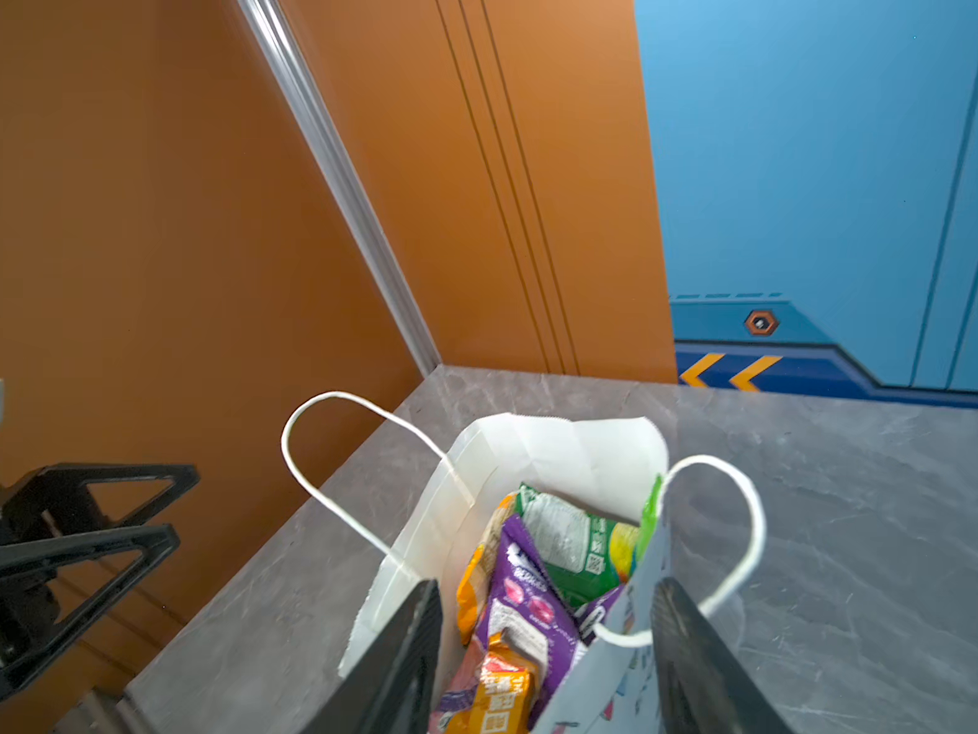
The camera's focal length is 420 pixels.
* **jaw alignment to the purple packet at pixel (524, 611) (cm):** 1.1 to the left, 17.3 down
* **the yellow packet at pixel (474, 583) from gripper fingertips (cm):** 22.5
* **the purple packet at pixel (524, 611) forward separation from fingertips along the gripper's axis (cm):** 11.4
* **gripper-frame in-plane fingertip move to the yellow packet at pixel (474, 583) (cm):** 4.7 to the left, 17.4 down
